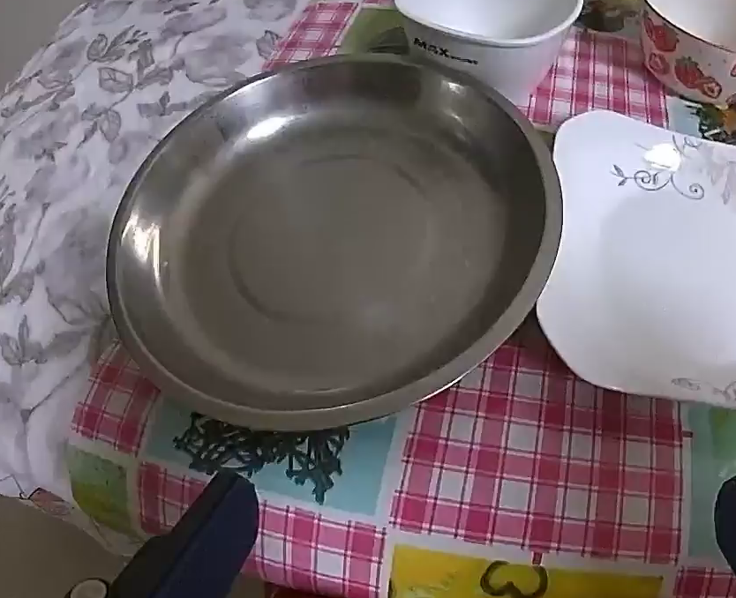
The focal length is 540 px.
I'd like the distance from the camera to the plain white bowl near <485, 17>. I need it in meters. 0.35 m
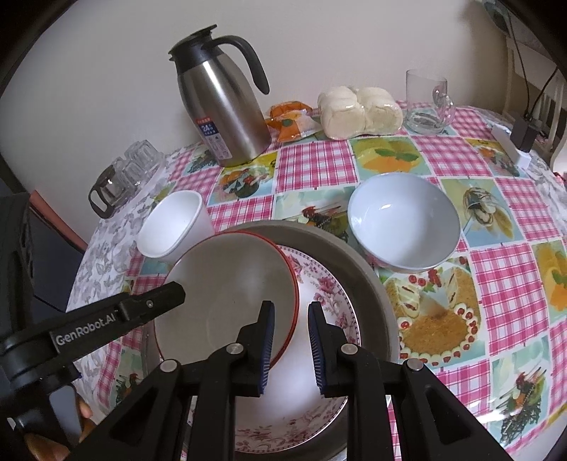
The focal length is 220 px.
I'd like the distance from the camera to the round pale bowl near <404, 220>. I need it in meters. 0.21 m
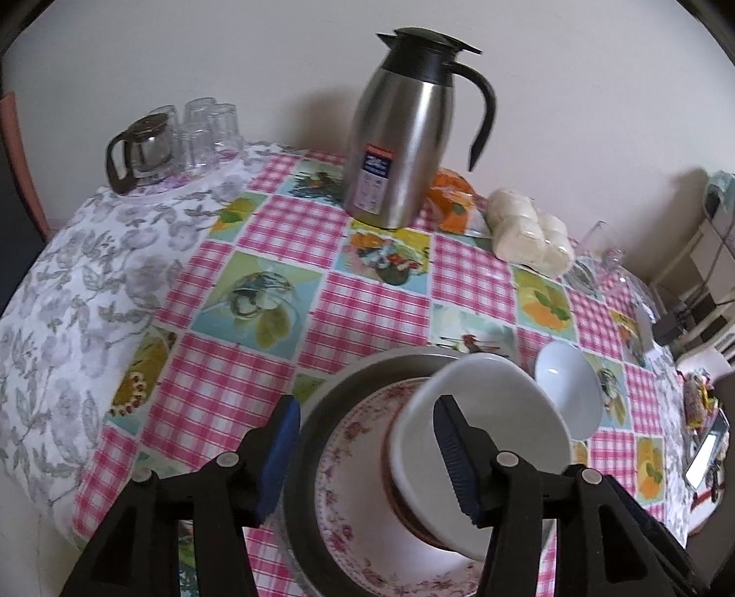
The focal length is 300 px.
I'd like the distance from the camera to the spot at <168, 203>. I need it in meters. 0.38 m
